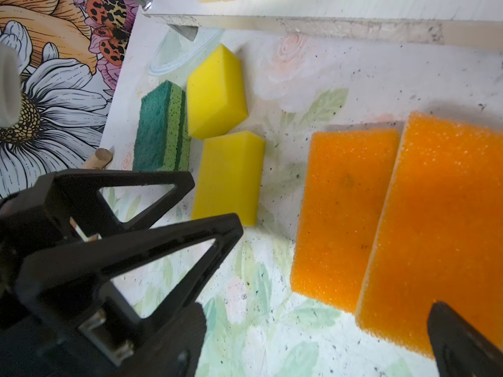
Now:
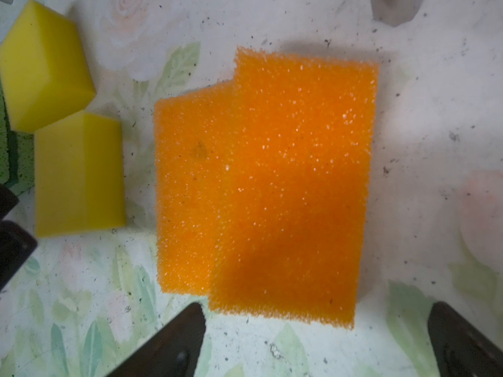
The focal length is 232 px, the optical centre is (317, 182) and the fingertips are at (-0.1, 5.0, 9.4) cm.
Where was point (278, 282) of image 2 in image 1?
[423, 320]
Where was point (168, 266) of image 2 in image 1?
[301, 271]
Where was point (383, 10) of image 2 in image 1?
out of view
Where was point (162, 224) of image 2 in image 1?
[301, 234]
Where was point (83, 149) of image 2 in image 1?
[243, 160]
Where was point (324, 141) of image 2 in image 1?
[485, 203]
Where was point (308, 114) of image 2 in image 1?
[471, 176]
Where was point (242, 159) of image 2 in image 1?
[402, 204]
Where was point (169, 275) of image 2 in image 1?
[300, 278]
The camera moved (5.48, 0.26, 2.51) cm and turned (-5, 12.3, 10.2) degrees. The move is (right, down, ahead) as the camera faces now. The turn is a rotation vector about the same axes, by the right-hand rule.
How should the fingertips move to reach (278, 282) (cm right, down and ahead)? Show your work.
In image 1: (423, 320)
Lens distortion: small
Corrected for the turn = (423, 320) rotated by (5, -12.3, -10.2) degrees = (383, 271)
Disparity in x = 383 - 278 = 105 px
Pixels from centre = 383 - 317 = 66 px
Depth = (focal length * move right - pixels from centre * move ahead) / disparity = (232 * 5.48 - 66 * 2.51) / 105 = (1271.36 - 165.66) / 105 = 1105.7 / 105 = 10.5 cm
Right of the camera ~ -1.7 cm
Down from the camera ~ 4.2 cm
Offset = (right, down, depth) - fingertips = (-1.7, 4.2, 10.5) - (-0.1, 5.0, 9.4) = (-1.6, -0.8, 1.1) cm
Would the fingertips close on that exact spot? maybe
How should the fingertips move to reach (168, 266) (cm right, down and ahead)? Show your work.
In image 1: (301, 271)
Lens distortion: small
Corrected for the turn = (301, 271) rotated by (5, -12.3, -10.2) degrees = (265, 257)
Disparity in x = 265 - 168 = 97 px
Pixels from centre = 265 - 317 = -52 px
Depth = (focal length * move right - pixels from centre * move ahead) / disparity = (232 * 5.48 - (-52) * 2.51) / 97 = (1271.36 - (-130.52)) / 97 = 1401.88 / 97 = 14.5 cm
Right of the camera ~ -9.3 cm
Down from the camera ~ 4.9 cm
Offset = (right, down, depth) - fingertips = (-9.3, 4.9, 14.5) - (-0.1, 5.0, 9.4) = (-9.2, -0.1, 5.1) cm
Would the fingertips close on that exact spot? no
